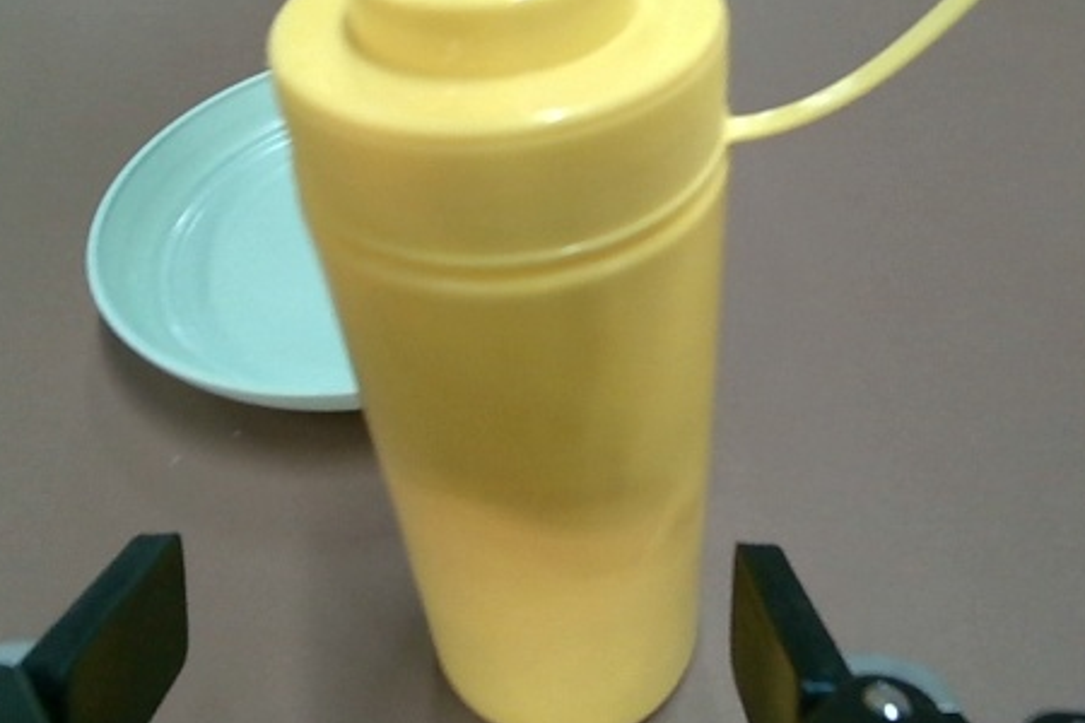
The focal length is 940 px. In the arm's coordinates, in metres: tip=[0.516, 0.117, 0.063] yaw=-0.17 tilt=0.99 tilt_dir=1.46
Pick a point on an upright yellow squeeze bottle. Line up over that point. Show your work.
Upright yellow squeeze bottle: at (512, 297)
Going straight down, the gripper lands at: (467, 565)
Error right in the picture ≈ 0.015 m
Error up in the picture ≈ -0.006 m, after correcting for the viewing angle (in raw pixels, the point is above the landing spot)
Picture right, in the arm's axes = (cos(yaw), sin(yaw)) = (cos(-0.17), sin(-0.17)) = (0.986, -0.169)
Picture up, in the arm's axes = (-sin(yaw), cos(yaw)) = (0.169, 0.986)
Move = error right · picture right + error up · picture up = 0.015 · (0.986, -0.169) + (-0.006) · (0.169, 0.986) = (0.014, -0.008) m
New position = tip + move = (0.516, 0.117) + (0.014, -0.008) = (0.530, 0.109) m
Length of the move = √(0.014² + (-0.008)²) = 0.016 m
Lined up before moving (within 0.02 m)? 0.016 < 0.02, so yes
